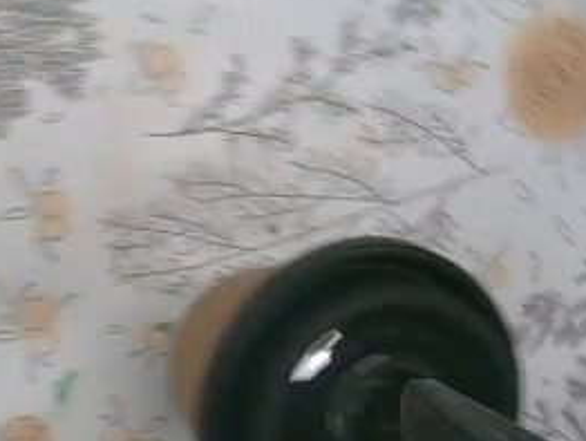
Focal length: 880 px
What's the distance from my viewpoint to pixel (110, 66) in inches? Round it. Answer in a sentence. Pixel (110, 66) has a depth from the camera of 11 inches.
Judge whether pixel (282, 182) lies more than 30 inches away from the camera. Nope.
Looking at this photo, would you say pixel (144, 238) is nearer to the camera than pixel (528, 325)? Yep.
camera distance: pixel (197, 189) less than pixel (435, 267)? Nope.
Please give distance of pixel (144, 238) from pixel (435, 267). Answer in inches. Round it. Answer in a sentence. Measured point to point, pixel (144, 238) and pixel (435, 267) are 4 inches apart.
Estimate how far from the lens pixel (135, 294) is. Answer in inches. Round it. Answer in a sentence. In this image, the depth of pixel (135, 294) is roughly 12 inches.
